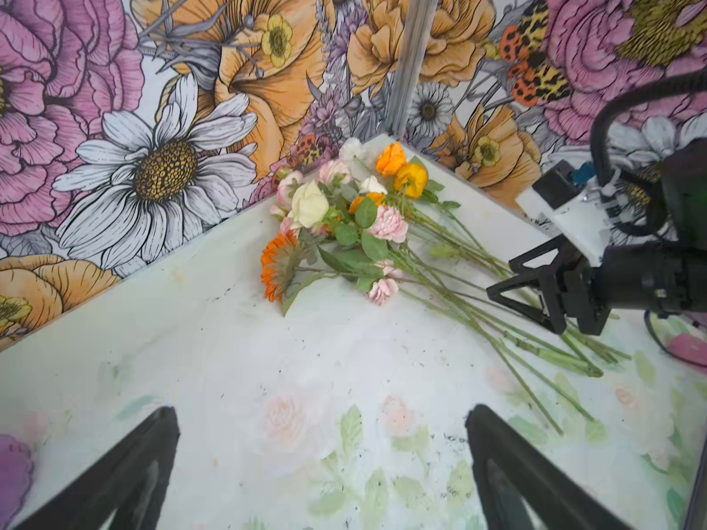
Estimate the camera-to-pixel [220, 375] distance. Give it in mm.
400

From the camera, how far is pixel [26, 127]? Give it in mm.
285

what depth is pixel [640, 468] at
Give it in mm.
411

